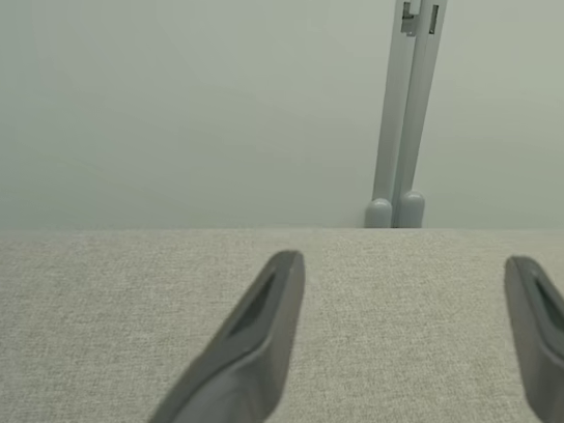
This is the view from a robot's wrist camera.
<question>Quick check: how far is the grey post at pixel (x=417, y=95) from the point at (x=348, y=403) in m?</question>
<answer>around 0.510 m</answer>
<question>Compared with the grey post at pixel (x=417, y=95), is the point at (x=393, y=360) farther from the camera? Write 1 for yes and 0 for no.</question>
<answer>0</answer>
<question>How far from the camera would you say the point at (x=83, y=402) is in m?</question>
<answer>around 0.235 m</answer>
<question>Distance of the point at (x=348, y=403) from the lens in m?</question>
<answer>around 0.227 m</answer>
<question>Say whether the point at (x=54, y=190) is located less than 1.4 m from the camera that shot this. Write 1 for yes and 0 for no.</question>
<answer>1</answer>
